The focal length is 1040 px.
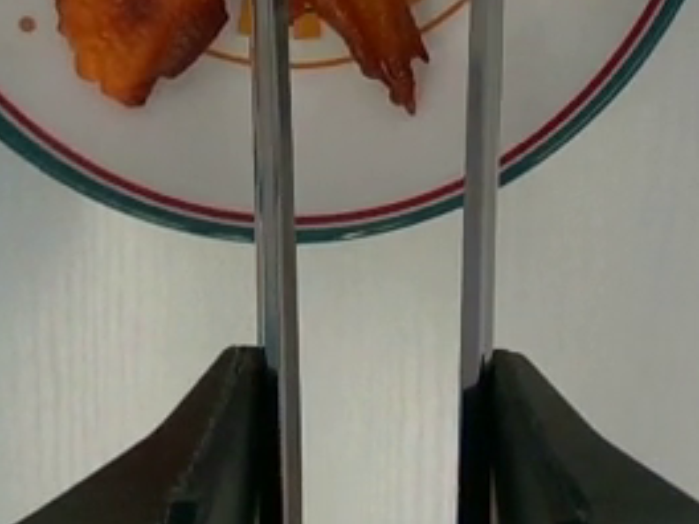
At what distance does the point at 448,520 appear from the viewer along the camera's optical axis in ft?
0.954

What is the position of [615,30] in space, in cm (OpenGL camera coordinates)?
(6.1, 5.3, -23.4)

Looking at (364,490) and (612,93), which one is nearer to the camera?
(612,93)

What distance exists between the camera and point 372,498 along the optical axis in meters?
0.290

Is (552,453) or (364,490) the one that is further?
(364,490)

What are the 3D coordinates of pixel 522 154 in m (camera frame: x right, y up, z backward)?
(0.040, 0.025, -0.239)

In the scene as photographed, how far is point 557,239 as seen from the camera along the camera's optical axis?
0.266 metres

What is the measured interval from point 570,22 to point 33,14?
12.7 cm

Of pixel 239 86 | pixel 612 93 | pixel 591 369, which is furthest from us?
pixel 591 369

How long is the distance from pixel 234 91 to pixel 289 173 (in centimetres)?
2.5

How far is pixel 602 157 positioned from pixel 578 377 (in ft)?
0.196

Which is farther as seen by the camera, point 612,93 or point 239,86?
point 239,86

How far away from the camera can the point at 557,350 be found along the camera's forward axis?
275mm

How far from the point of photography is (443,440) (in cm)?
28.4

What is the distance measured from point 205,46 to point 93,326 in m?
0.086

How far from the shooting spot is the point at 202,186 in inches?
9.81

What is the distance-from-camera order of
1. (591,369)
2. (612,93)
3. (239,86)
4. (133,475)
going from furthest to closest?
(591,369) → (239,86) → (612,93) → (133,475)

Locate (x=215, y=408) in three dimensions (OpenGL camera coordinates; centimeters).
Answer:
(-1.5, -1.7, -11.9)

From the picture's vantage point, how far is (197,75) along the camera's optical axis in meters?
0.254

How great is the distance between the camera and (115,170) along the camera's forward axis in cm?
24.7

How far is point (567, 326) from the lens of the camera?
0.894ft

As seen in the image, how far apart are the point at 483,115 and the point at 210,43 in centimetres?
6.6

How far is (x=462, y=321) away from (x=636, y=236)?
0.050 meters
